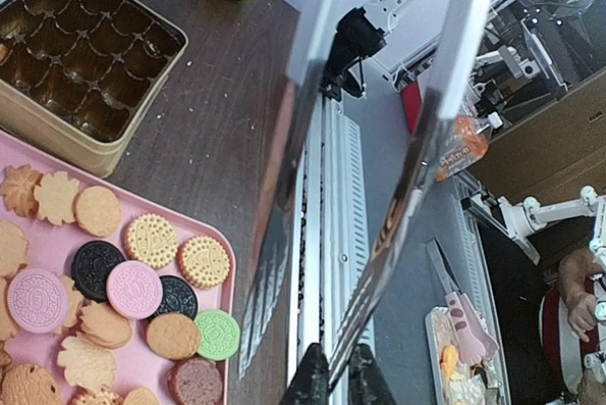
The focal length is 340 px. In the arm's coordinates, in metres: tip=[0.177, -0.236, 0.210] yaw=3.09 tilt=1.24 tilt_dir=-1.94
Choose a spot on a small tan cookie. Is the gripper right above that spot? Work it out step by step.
Small tan cookie: at (55, 195)
Where the gripper would land: (159, 375)
Gap right in the image ≈ -0.122 m
Gap up in the image ≈ 0.100 m
Image right, in the arm's axes = (cos(yaw), sin(yaw)) = (cos(3.09), sin(3.09)) = (-0.999, 0.052)
Image up, in the arm's axes = (-sin(yaw), cos(yaw)) = (-0.052, -0.999)
Move = gap right · image right + gap up · image up = -0.122 · (-0.999, 0.052) + 0.100 · (-0.052, -0.999) = (0.117, -0.106) m
Target = tip + move = (0.177, -0.236) + (0.117, -0.106) = (0.294, -0.342) m
Distance to move = √(0.117² + (-0.106)²) = 0.158 m
Lined up (within 0.02 m)? 0.158 ≥ 0.02, so no
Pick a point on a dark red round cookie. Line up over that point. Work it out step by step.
Dark red round cookie: at (196, 385)
Where the gripper would land: (159, 375)
Gap right in the image ≈ 0.026 m
Gap up in the image ≈ -0.002 m
Image right, in the arm's axes = (cos(yaw), sin(yaw)) = (cos(3.09), sin(3.09)) = (-0.999, 0.052)
Image up, in the arm's axes = (-sin(yaw), cos(yaw)) = (-0.052, -0.999)
Move = gap right · image right + gap up · image up = 0.026 · (-0.999, 0.052) + (-0.002) · (-0.052, -0.999) = (-0.026, 0.003) m
Target = tip + move = (0.177, -0.236) + (-0.026, 0.003) = (0.151, -0.233) m
Distance to move = √((-0.026)² + 0.003²) = 0.026 m
Lined up to begin with (within 0.02 m)? 0.026 ≥ 0.02, so no
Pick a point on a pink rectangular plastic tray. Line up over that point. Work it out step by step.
Pink rectangular plastic tray: at (53, 244)
Where the gripper would land: (159, 375)
Gap right in the image ≈ -0.109 m
Gap up in the image ≈ 0.067 m
Image right, in the arm's axes = (cos(yaw), sin(yaw)) = (cos(3.09), sin(3.09)) = (-0.999, 0.052)
Image up, in the arm's axes = (-sin(yaw), cos(yaw)) = (-0.052, -0.999)
Move = gap right · image right + gap up · image up = -0.109 · (-0.999, 0.052) + 0.067 · (-0.052, -0.999) = (0.105, -0.073) m
Target = tip + move = (0.177, -0.236) + (0.105, -0.073) = (0.282, -0.309) m
Distance to move = √(0.105² + (-0.073)²) = 0.128 m
Lined up to begin with (within 0.02 m)? 0.128 ≥ 0.02, so no
